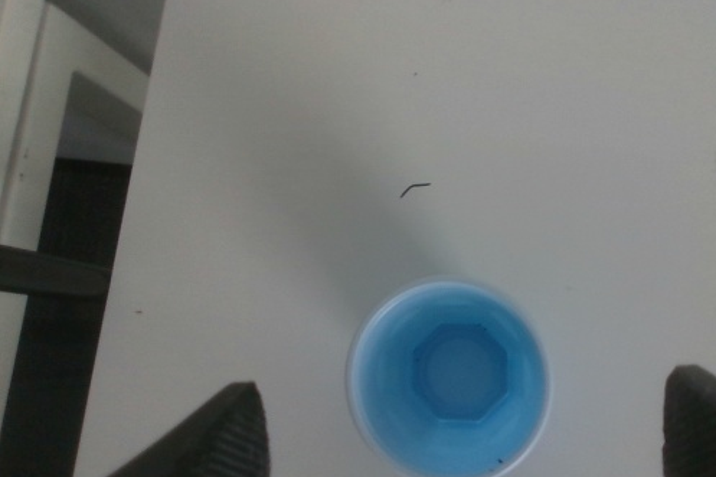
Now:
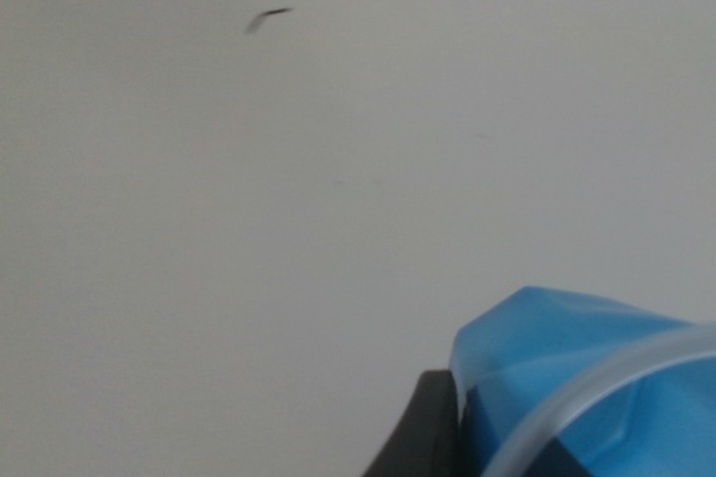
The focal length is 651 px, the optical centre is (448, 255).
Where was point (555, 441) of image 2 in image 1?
on the gripper
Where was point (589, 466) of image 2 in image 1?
on the gripper
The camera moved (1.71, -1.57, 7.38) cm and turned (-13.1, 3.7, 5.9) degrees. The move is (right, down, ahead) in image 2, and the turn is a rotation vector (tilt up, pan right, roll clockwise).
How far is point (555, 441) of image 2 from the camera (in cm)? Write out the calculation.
Match in image 1: it moves with the camera, so can't triangulate
Depth ≈ 9.0 cm
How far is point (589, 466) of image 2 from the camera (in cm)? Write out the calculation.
Match in image 1: it moves with the camera, so can't triangulate
Depth ≈ 8.3 cm
